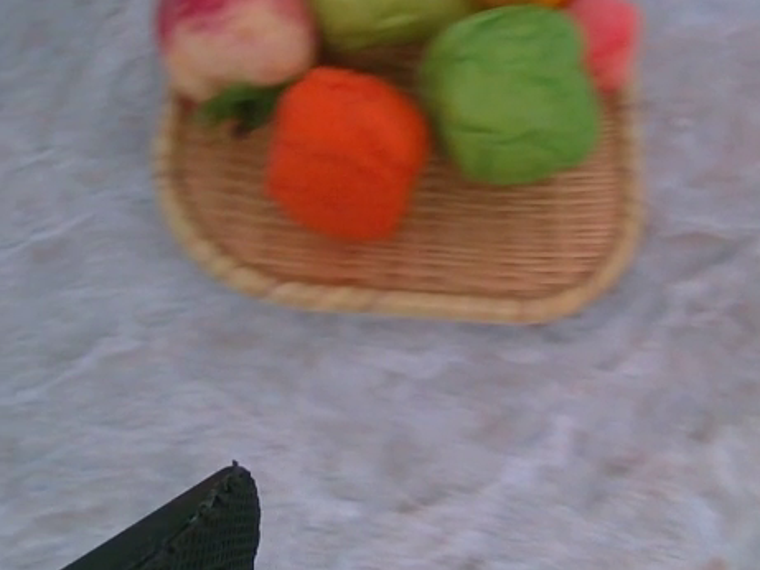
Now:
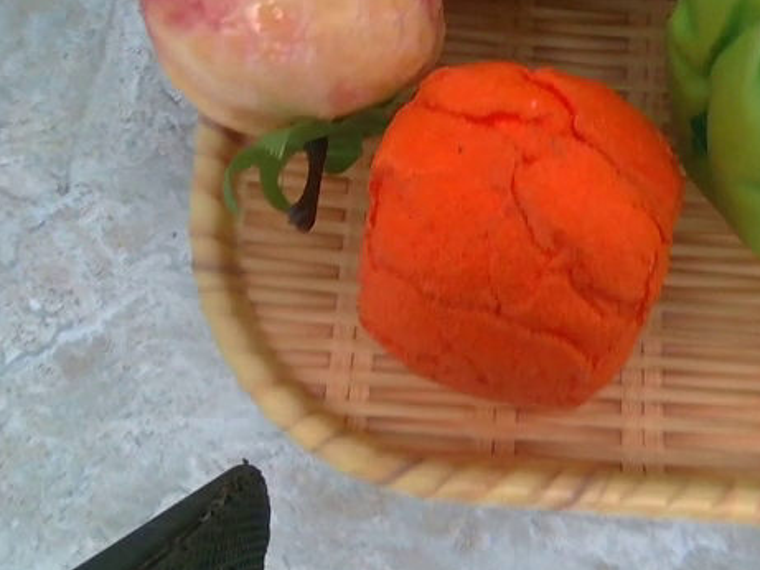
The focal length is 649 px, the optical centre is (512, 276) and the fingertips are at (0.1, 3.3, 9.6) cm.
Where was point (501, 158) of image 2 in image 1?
[343, 100]
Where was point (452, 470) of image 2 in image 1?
[305, 286]
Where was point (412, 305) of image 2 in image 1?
[298, 160]
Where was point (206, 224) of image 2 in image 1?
[166, 151]
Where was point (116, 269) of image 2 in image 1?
[79, 196]
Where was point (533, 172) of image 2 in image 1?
[357, 106]
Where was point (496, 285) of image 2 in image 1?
[340, 149]
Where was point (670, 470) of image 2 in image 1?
[427, 290]
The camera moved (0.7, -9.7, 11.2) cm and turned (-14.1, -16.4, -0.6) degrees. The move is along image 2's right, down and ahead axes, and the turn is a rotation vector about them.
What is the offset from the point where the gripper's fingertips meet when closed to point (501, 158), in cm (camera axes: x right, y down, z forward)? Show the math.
In image 1: (343, 100)
Lens distortion: small
Corrected for the turn = (343, 100) rotated by (14.1, 16.4, 0.6) degrees = (529, -80)
Shift in y = -80 − 158 = -238 px
Pixels from centre = -80 − 276 = -356 px
Depth = (focal length × move down − pixels from centre × move ahead) ÷ shift = (649 × (-9.7) − (-356) × 11.2) ÷ (-238) = (-6295.3 − (-3987.2)) ÷ (-238) = -2308.1 ÷ (-238) = 9.7 cm
Right of the camera = (x − centre x) × depth ÷ focal length = (501 − 512) × 9.7 ÷ 649 = -0.2 cm
Down from the camera = (y − centre y) × depth ÷ focal length = (158 − 276) × 9.7 ÷ 649 = -1.8 cm
From the fingertips = (right, down, depth) − fingertips = (-0.2, -1.8, 9.7) − (0.1, 3.3, 9.6) = (-0.3, -5.1, 0.1) cm
Would the fingertips close on that exact spot? no
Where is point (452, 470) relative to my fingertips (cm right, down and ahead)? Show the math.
In image 1: (305, 286)
Lens distortion: small
Corrected for the turn = (305, 286) rotated by (14.1, 16.4, 0.6) degrees = (496, 125)
Shift in y = 125 − 470 = -345 px
Pixels from centre = 125 − 276 = -151 px
Depth = (focal length × move down − pixels from centre × move ahead) ÷ shift = (649 × (-9.7) − (-151) × 11.2) ÷ (-345) = (-6295.3 − (-1691.2)) ÷ (-345) = -4604.1 ÷ (-345) = 13.3 cm
Right of the camera = (x − centre x) × depth ÷ focal length = (452 − 512) × 13.3 ÷ 649 = -1.2 cm
Down from the camera = (y − centre y) × depth ÷ focal length = (470 − 276) × 13.3 ÷ 649 = 4.0 cm
From the fingertips = (right, down, depth) − fingertips = (-1.2, 4.0, 13.3) − (0.1, 3.3, 9.6) = (-1.3, 0.7, 3.7) cm
Would the fingertips close on that exact spot? no
